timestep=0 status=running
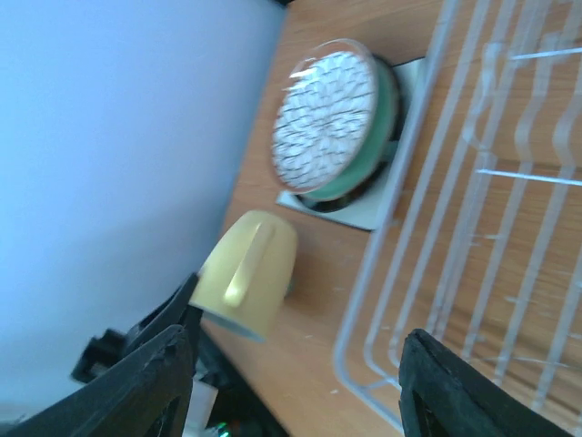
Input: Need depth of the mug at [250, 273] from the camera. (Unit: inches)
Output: 11.4 in
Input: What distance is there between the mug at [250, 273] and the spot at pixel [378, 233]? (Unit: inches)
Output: 7.8 in
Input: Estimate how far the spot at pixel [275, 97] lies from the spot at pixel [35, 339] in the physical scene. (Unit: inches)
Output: 26.4 in
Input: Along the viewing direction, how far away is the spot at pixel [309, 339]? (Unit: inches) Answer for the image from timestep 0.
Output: 19.7 in
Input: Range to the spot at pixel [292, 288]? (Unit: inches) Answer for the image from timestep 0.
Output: 21.7 in
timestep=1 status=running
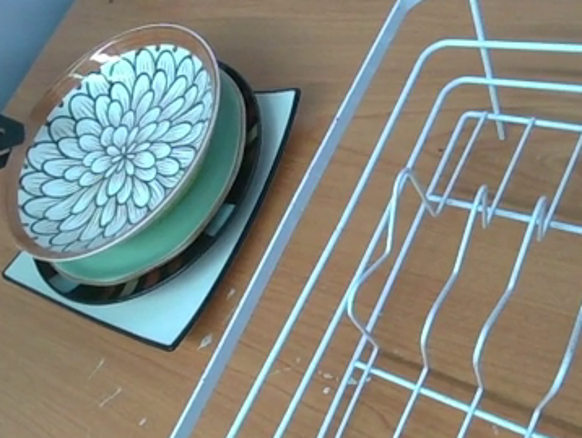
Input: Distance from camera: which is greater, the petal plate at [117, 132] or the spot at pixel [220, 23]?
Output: The spot at pixel [220, 23]
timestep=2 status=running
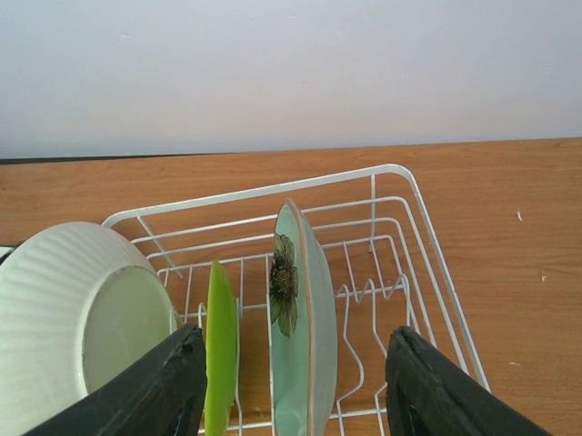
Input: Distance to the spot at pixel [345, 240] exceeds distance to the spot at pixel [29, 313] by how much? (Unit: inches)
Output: 8.7 in
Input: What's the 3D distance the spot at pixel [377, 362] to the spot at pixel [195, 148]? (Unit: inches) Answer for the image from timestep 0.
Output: 22.5 in
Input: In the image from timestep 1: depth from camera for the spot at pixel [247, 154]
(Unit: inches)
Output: 17.9 in
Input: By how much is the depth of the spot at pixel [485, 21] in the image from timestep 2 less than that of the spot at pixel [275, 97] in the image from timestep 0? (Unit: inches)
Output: 13.2 in
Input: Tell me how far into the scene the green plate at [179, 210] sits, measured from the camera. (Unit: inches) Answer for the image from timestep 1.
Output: 17.0 in
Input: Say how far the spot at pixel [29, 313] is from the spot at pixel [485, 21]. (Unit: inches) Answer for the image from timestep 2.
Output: 18.8 in
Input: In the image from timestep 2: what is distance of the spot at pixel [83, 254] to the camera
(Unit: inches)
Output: 10.0 in
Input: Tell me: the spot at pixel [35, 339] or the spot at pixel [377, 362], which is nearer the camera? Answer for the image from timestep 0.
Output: The spot at pixel [377, 362]
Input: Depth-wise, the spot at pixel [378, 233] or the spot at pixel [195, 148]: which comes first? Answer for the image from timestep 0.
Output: The spot at pixel [378, 233]
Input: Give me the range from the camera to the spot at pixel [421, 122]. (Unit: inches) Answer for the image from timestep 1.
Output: 17.7 in
